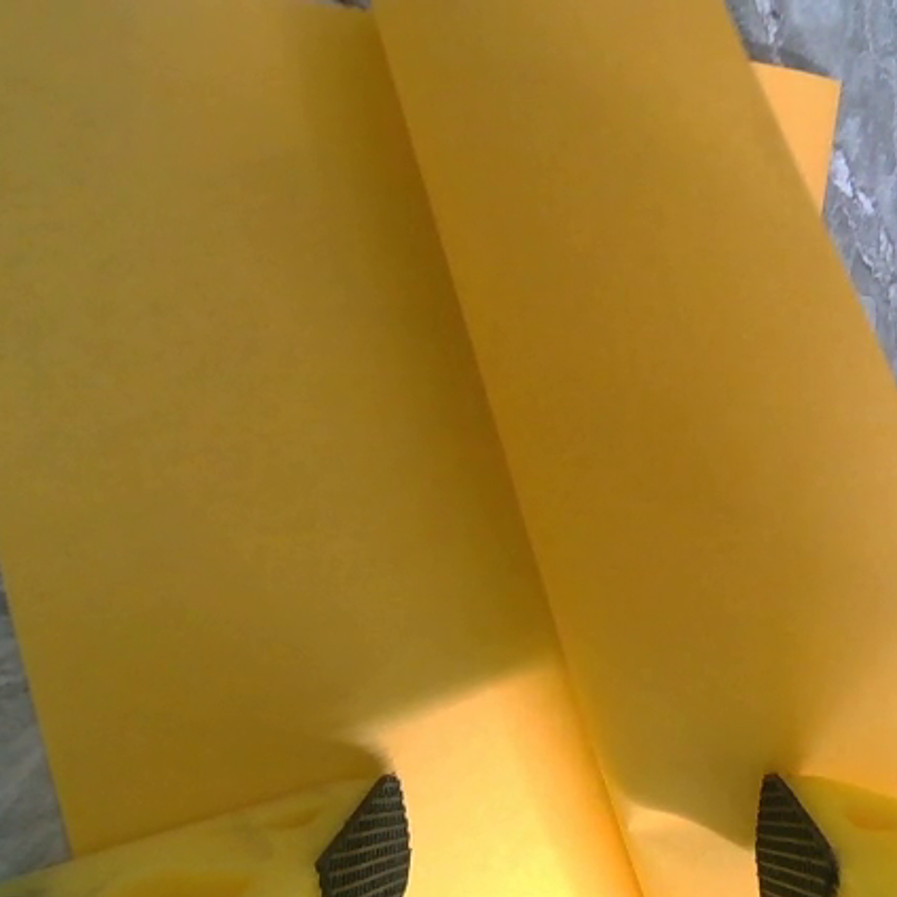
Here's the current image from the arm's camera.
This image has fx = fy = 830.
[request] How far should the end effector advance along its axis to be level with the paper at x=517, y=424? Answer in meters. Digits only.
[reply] 0.007
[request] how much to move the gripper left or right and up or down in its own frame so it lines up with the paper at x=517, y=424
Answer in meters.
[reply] left: 0.006 and up: 0.044
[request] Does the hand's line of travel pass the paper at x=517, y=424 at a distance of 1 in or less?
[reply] no
